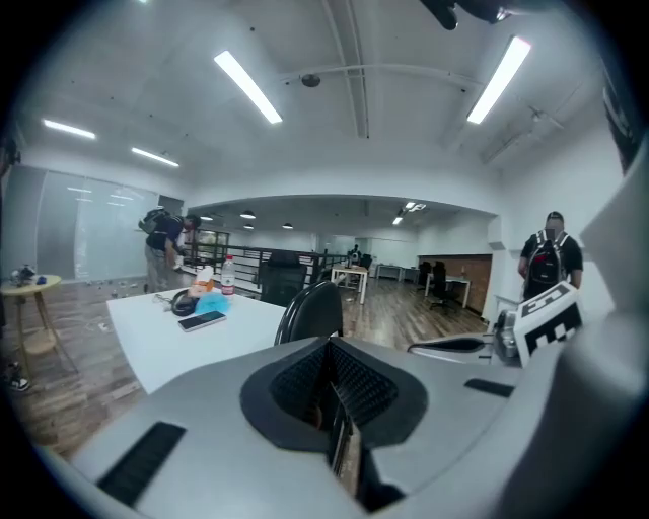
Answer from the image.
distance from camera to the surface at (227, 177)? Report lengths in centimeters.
355.5
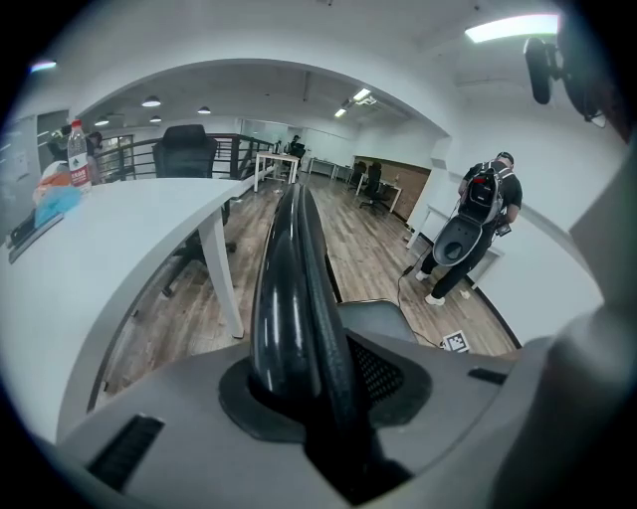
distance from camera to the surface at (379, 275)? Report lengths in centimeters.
154.5
